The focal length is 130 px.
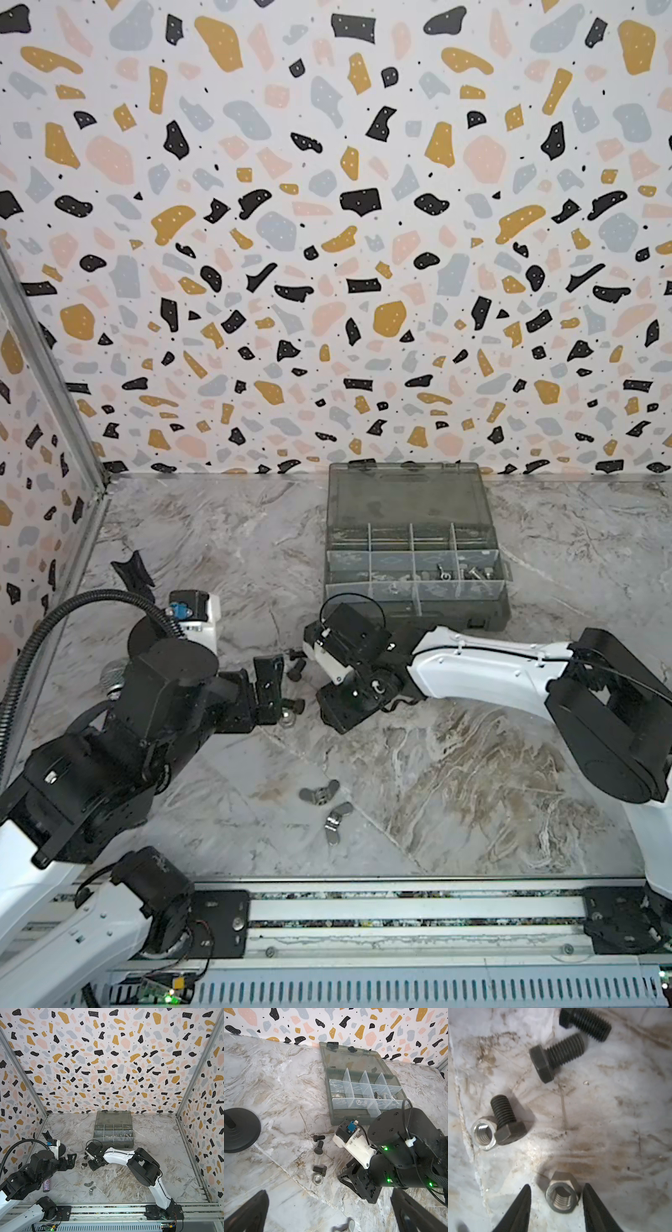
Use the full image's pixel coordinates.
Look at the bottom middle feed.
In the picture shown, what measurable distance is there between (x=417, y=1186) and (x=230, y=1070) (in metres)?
0.550

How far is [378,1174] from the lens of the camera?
0.229 metres

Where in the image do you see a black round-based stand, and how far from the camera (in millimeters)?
[233,1130], 295 millimeters

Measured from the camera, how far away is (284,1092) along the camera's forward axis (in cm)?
40.6

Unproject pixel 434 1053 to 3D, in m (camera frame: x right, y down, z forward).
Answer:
(0.533, -0.338, 0.722)

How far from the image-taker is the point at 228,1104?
33.8cm

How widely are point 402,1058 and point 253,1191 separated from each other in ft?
2.788

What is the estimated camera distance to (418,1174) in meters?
0.167

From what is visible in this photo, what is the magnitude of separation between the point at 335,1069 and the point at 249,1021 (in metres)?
0.363

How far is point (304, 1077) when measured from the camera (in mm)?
457

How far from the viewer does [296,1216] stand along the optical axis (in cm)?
26.7

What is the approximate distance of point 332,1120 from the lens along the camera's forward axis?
370 millimetres

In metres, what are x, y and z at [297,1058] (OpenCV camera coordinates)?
(-0.154, -0.225, 0.493)

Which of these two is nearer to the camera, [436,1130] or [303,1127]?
[436,1130]

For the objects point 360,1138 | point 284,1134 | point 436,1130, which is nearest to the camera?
point 436,1130

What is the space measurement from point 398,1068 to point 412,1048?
13.6 centimetres

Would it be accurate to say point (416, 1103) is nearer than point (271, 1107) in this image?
No

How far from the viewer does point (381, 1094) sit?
50.0 centimetres
